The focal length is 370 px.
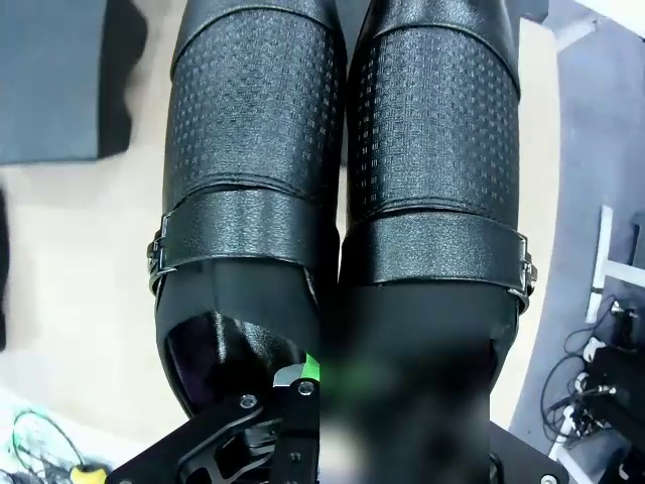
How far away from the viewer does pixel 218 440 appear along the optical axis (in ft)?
0.284

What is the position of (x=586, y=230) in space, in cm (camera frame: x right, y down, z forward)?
(106.3, -7.8, 121.2)

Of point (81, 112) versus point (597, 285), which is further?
point (597, 285)

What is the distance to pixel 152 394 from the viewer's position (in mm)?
398

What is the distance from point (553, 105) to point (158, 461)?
48.8cm

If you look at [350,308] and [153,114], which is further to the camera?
[153,114]

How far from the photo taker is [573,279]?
1237mm

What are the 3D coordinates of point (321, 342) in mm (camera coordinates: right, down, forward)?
(0, 28, 108)

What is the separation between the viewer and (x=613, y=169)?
3.866 feet

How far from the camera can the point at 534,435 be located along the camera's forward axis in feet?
4.303

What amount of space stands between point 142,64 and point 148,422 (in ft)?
1.473

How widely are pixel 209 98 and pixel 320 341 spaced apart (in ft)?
0.290

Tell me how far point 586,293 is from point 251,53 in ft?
5.274

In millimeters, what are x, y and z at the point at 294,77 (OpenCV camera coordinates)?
(-10, -59, 116)

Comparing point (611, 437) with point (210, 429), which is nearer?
point (210, 429)

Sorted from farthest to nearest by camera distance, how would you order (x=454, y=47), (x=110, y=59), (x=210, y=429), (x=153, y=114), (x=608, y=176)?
(x=608, y=176) > (x=153, y=114) > (x=110, y=59) > (x=454, y=47) > (x=210, y=429)

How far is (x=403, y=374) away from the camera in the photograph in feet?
0.309

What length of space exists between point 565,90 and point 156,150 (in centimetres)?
150.5

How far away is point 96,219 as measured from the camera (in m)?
0.379

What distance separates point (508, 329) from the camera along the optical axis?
0.343 ft

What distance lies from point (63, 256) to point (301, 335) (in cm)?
42.7

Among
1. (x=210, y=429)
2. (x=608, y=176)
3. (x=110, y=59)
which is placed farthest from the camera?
(x=608, y=176)

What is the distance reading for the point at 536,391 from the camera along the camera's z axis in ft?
4.237
